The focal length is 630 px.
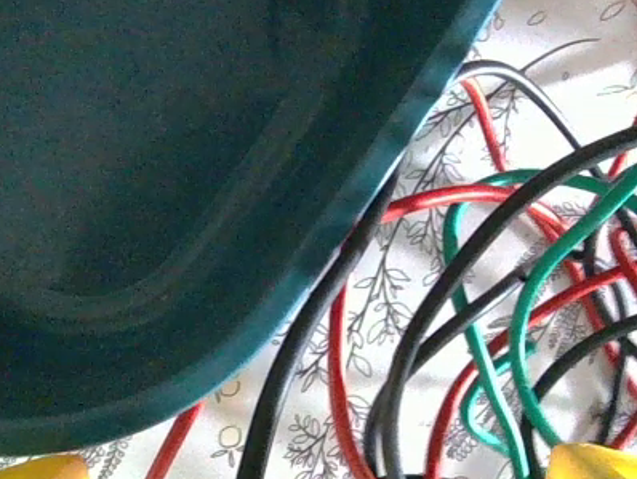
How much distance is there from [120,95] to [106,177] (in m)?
0.02

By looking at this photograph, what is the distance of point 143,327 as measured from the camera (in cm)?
15.2

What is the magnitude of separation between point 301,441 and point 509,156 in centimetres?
10.1

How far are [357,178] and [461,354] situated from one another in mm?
90

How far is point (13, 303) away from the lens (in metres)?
0.14

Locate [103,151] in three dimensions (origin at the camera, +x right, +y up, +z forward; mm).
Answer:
(-54, 22, 155)

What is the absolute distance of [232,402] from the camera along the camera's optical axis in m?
0.16

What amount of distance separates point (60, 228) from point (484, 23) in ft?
0.35

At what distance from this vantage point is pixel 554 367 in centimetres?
17.7

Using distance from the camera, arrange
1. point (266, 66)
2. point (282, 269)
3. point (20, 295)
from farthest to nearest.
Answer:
point (266, 66) > point (20, 295) > point (282, 269)

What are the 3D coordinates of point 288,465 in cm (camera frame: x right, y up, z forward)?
(-0.8, -5.9, 16.1)

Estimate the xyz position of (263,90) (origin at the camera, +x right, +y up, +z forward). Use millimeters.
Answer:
(-15, 39, 166)

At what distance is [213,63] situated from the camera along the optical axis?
0.538 feet

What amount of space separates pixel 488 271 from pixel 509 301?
10mm

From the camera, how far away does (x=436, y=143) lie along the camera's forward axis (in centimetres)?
18.0

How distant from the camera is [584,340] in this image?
17.4 cm

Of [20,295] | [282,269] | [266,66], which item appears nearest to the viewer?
[282,269]

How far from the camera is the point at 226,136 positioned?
16.3 cm

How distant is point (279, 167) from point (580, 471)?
10.6cm

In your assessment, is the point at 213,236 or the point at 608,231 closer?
the point at 213,236

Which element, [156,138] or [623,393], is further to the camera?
[623,393]

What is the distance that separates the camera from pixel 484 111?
182mm

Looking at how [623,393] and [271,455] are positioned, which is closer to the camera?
[271,455]
